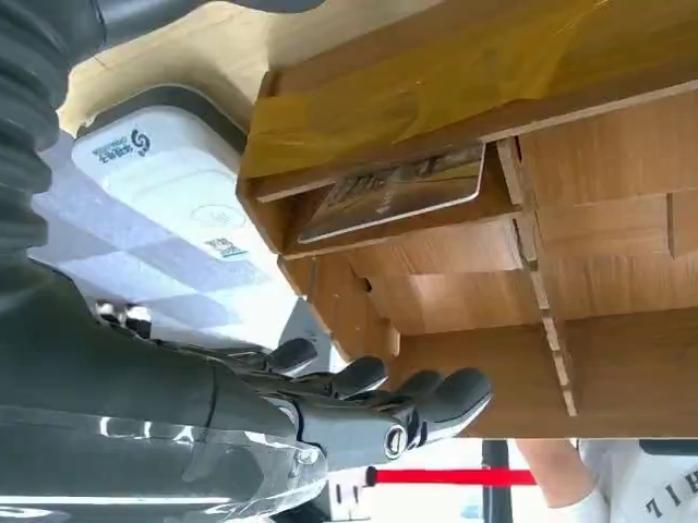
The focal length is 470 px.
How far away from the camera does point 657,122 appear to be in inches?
5.99

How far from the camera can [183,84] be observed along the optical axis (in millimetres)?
232

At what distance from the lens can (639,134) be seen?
0.156 meters

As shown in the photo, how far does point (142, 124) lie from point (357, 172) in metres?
0.120

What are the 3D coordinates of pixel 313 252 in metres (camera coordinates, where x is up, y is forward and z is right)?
(0.004, 0.202, -0.015)

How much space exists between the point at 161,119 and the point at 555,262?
0.200 m

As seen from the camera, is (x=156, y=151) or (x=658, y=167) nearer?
(x=658, y=167)

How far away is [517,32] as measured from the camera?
161 millimetres

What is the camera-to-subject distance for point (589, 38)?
145mm

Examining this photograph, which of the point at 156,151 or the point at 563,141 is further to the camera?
the point at 156,151

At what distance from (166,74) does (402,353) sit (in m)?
0.203

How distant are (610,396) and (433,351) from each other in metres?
0.099

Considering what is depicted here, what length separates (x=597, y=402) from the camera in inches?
9.18

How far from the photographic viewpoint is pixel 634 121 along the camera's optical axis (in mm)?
154

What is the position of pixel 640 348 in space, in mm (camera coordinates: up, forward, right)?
(-45, 235, 150)

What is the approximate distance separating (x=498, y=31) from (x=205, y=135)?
141mm

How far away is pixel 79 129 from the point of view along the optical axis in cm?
25.2

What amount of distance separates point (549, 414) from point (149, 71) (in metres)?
0.262

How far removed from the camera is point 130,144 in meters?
0.236

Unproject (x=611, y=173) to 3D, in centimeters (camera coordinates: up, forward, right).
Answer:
(3.2, 16.6, 9.5)
